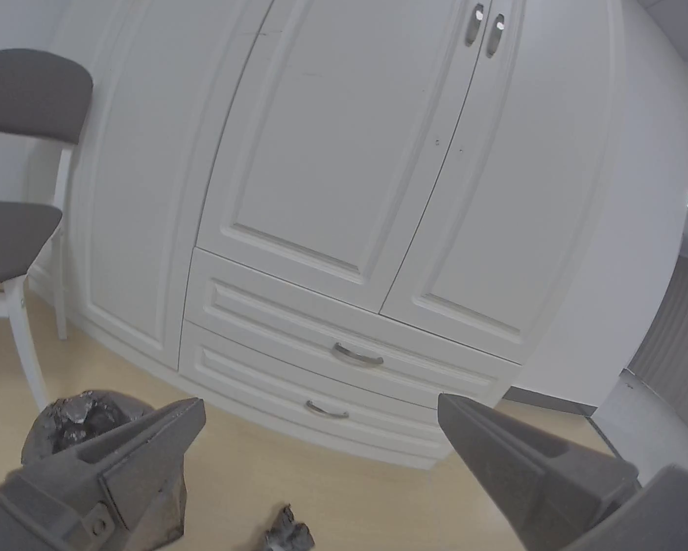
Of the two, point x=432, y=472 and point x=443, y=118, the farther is point x=432, y=472.
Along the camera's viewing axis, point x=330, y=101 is 0.386 m out.
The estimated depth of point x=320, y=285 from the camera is 0.484 m.
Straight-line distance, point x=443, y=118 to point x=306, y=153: 0.249 m.
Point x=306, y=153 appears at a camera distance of 0.414 m.
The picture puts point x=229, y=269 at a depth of 0.478 m.
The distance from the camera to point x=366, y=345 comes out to 0.518 m.
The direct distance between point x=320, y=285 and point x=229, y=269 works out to 0.186 m.
